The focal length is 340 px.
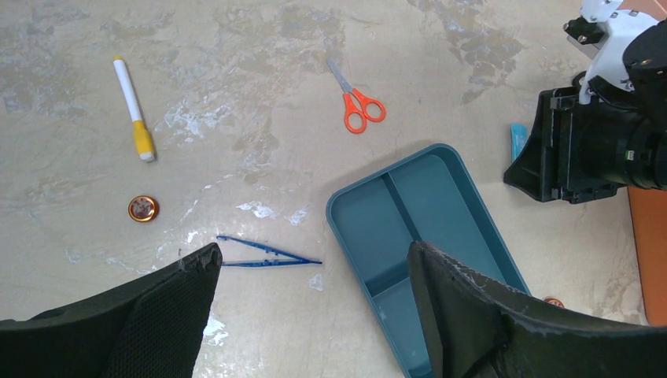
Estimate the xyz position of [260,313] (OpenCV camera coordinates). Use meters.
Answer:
(-0.077, 0.119, 0.334)

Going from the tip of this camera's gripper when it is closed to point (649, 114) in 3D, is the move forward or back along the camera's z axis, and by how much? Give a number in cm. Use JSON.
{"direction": "forward", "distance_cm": 4.9}

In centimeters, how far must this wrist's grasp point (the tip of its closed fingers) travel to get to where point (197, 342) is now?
5.9

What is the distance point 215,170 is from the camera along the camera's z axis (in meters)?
0.345

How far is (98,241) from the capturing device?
0.321 m

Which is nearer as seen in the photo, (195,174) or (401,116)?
(195,174)

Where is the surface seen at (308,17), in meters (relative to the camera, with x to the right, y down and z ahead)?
(-0.034, -0.198, 0.382)

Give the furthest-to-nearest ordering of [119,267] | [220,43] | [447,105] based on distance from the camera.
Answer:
[447,105] → [220,43] → [119,267]

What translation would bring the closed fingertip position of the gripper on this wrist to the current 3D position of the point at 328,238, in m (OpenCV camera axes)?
(-0.003, 0.023, 0.205)

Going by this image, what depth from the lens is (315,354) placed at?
13.26 inches

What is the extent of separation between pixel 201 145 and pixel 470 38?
0.338m

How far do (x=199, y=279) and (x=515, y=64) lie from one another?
17.29 inches

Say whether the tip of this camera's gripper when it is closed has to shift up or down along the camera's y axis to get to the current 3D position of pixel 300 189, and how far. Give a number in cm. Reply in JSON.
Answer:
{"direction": "up", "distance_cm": 2.8}

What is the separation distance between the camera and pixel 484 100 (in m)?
0.401

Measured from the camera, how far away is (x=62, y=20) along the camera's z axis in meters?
0.342

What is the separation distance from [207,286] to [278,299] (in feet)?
0.728

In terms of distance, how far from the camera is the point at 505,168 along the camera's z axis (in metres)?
0.393

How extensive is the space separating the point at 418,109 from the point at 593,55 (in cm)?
16.4

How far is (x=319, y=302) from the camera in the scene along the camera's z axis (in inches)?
13.54

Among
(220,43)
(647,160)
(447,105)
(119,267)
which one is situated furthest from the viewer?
(447,105)

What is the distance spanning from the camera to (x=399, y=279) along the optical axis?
0.357 metres

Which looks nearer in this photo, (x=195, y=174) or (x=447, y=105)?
(x=195, y=174)

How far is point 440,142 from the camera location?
385 millimetres

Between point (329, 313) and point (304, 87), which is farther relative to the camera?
point (304, 87)

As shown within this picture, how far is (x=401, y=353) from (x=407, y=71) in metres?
0.311

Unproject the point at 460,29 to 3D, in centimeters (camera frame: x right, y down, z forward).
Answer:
(14.8, -19.8, 40.9)

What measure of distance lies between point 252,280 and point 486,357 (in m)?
0.286
